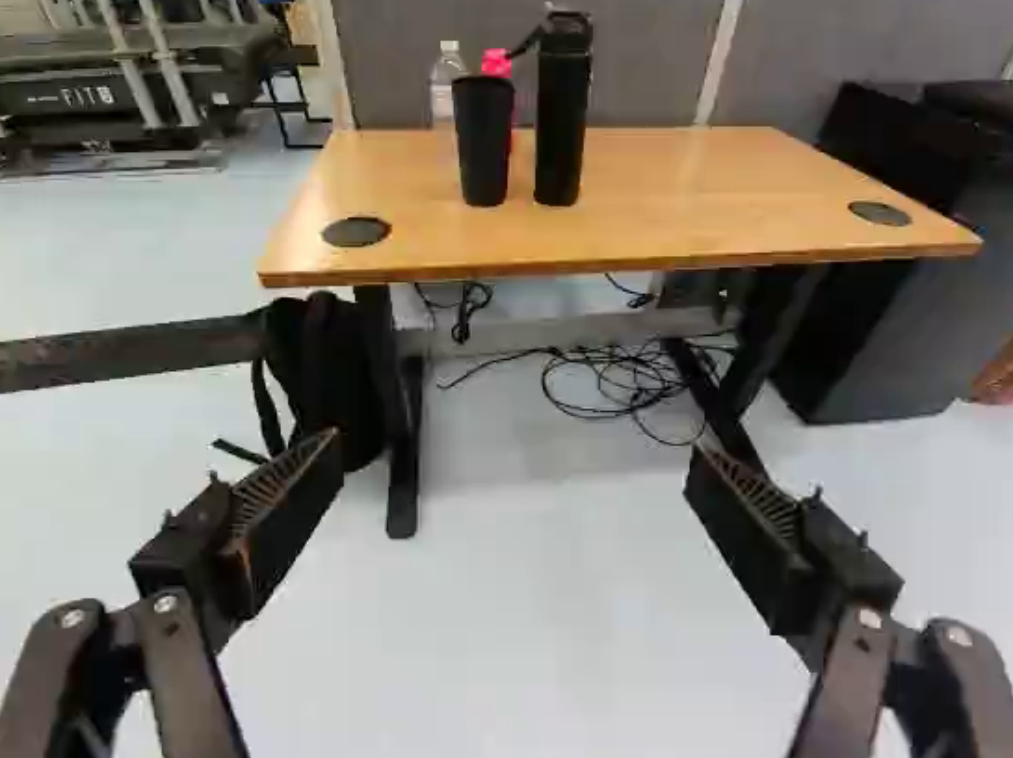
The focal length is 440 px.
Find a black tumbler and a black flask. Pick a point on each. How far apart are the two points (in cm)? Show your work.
Black tumbler: at (482, 145), depth: about 63.1 cm
Black flask: at (562, 116), depth: about 61.5 cm
Difference in the image plane: about 11.7 cm
Depth difference = 63.1 - 61.5 = 1.6 cm
Straight-line distance = sqrt(difference in the image plane^2 + depth difference^2) = sqrt(11.7^2 + 1.6^2) = 11.8 cm
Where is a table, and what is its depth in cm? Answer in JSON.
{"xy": [683, 184], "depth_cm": 78.8}
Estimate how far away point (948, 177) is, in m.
0.848
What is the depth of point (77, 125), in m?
2.445
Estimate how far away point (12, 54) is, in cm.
224.3
